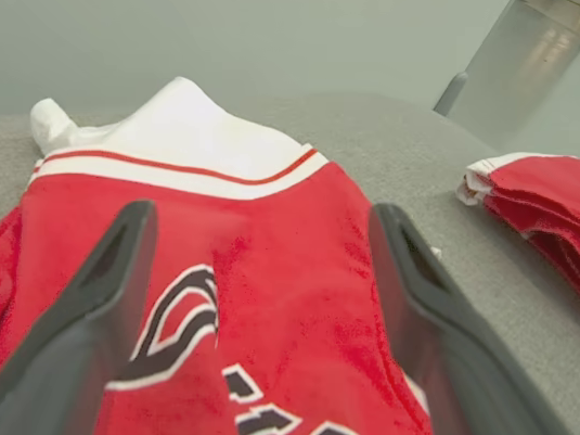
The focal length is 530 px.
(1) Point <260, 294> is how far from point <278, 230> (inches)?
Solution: roughly 1.7 inches
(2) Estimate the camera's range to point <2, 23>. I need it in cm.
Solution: Maybe 48.4 centimetres.
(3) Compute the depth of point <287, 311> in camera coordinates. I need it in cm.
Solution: Roughly 19.7 centimetres.
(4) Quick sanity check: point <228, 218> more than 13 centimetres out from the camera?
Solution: Yes
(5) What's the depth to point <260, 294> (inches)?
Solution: 7.9 inches.
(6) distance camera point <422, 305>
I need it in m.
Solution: Its depth is about 0.084 metres.
